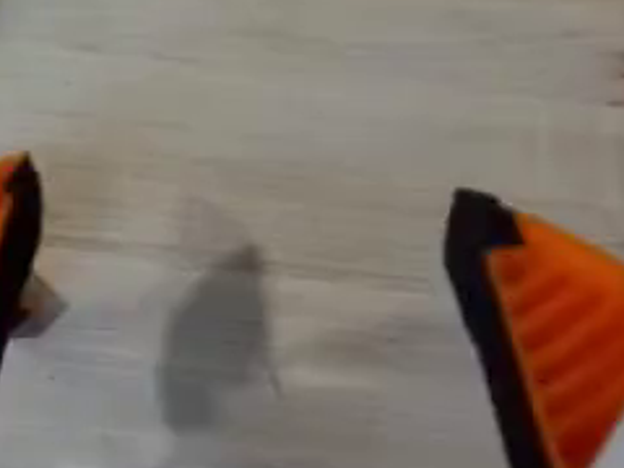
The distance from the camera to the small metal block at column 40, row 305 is 0.411 meters.
